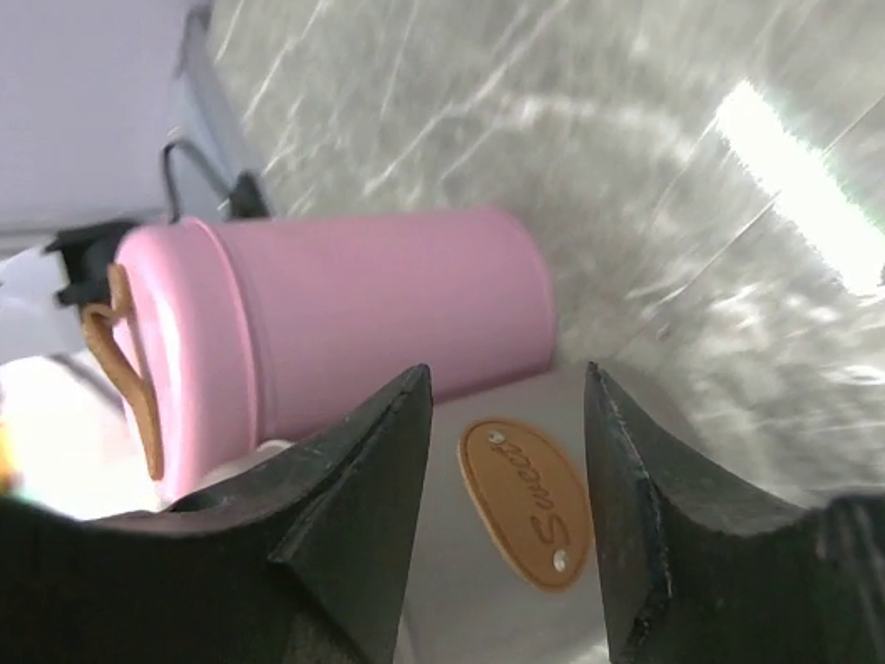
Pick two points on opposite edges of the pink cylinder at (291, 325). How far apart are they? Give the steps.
Physical size ≈ 16.9 cm
Endpoints: (142, 367), (540, 256)
Size in pixels = √((540 - 142)² + (367 - 256)²) = 413 px
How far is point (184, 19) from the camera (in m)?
0.636
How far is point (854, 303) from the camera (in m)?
0.207
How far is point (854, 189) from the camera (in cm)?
20.2
